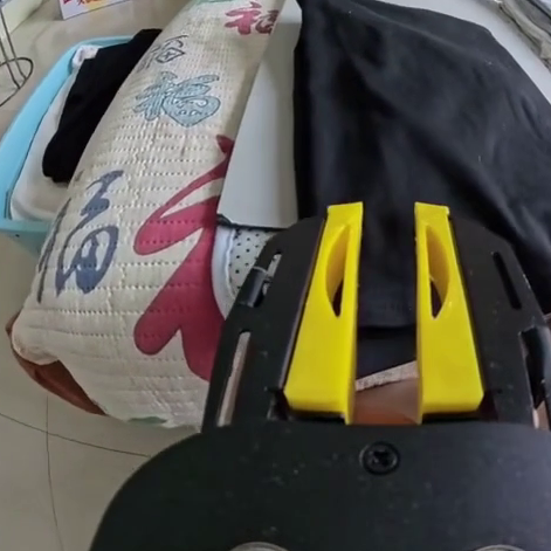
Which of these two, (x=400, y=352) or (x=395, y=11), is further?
(x=395, y=11)

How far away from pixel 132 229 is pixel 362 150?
0.177 meters

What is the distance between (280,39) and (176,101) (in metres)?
0.156

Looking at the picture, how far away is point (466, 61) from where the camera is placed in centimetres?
26.0

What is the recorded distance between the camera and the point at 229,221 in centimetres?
22.5

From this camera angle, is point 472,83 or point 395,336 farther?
point 472,83

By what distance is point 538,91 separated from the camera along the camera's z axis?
0.270 meters

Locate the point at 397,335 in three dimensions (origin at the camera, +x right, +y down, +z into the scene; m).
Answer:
(0.075, 0.040, 0.201)

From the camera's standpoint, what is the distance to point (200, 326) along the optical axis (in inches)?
8.39

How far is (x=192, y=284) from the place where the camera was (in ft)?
0.712

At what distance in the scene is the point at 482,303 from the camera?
0.071 m

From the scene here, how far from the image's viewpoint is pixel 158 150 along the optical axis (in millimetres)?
268

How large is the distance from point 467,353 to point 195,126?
0.937 feet

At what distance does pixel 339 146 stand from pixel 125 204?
0.553ft

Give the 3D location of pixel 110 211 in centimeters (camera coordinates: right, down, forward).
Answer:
(-12.9, -4.2, 24.3)

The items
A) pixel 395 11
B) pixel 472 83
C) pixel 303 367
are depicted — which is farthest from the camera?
pixel 395 11

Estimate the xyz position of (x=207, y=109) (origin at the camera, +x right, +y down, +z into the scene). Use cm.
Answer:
(-7.2, -14.9, 28.8)

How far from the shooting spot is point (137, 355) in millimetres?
219

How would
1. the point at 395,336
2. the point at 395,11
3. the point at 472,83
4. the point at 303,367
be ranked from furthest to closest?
the point at 395,11 > the point at 472,83 > the point at 395,336 > the point at 303,367

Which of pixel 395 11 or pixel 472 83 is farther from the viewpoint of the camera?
pixel 395 11

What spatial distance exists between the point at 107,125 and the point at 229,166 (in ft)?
0.530

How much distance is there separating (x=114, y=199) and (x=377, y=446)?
254 millimetres

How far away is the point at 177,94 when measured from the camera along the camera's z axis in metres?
0.297
